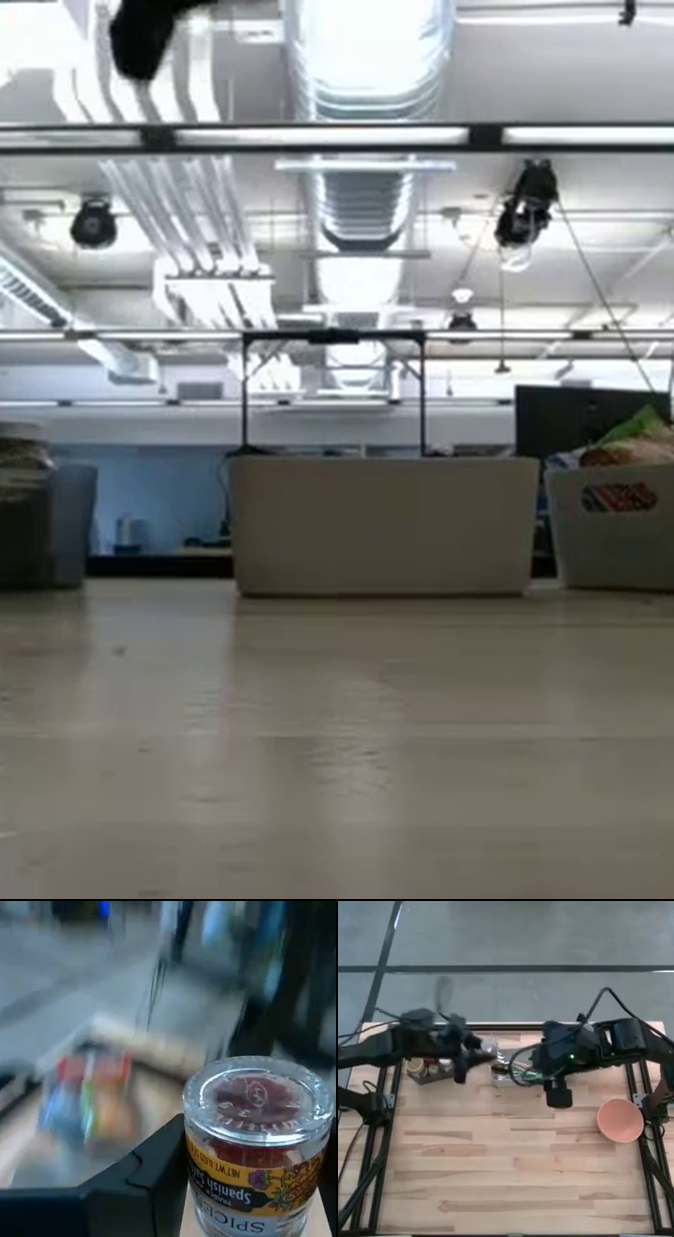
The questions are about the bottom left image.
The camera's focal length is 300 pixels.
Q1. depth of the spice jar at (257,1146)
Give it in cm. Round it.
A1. Around 7 centimeters.

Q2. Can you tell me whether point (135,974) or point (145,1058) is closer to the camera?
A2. Point (145,1058).

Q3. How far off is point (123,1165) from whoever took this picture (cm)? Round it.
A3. Around 7 centimeters.

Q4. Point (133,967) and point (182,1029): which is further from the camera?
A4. Point (133,967).

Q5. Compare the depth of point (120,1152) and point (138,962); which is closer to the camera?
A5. Point (120,1152).

